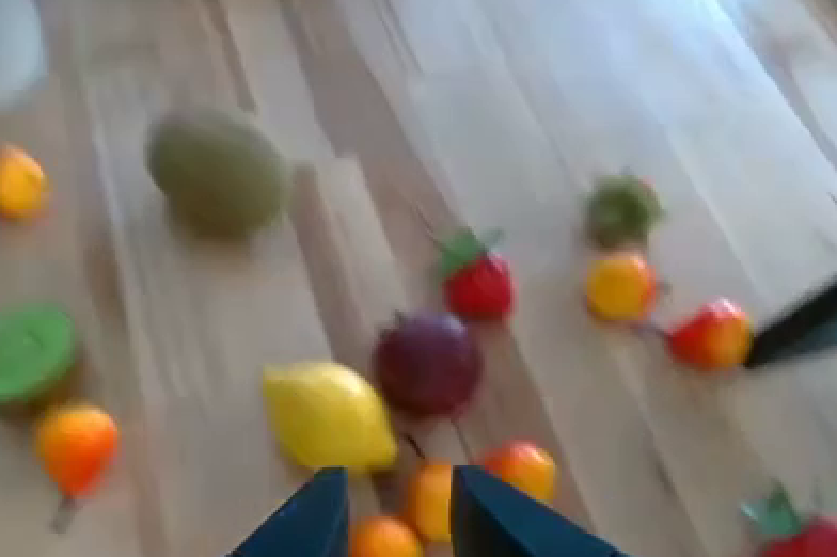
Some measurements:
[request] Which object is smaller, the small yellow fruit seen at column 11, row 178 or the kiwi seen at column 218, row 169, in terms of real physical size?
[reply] small yellow fruit
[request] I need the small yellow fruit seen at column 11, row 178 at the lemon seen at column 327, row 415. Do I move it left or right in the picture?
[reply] right
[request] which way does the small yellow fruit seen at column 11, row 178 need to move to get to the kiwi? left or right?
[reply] right
